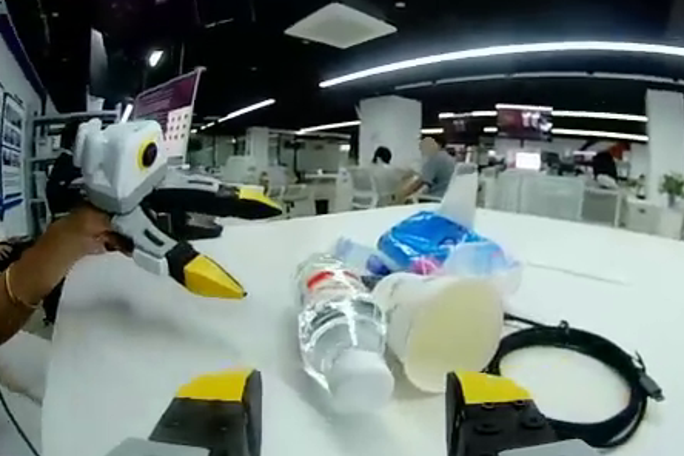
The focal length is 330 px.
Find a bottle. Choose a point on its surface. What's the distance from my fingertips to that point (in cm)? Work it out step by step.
Where the fingertips would meet: at (374, 362), depth ≈ 12.8 cm
Bottle: at (339, 322), depth ≈ 18.7 cm
Forward = object depth − fingertip depth = 18.7 − 12.8 = 5.9 cm
Right of the fingertips ≈ -1.6 cm
Down from the fingertips ≈ 0.0 cm
Straight-line distance = √(forward² + right² + down²) = √(5.9² + (-1.6)² + 0.0²) = 6.1 cm
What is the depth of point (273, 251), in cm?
52.6
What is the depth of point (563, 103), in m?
4.17
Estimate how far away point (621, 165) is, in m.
3.73
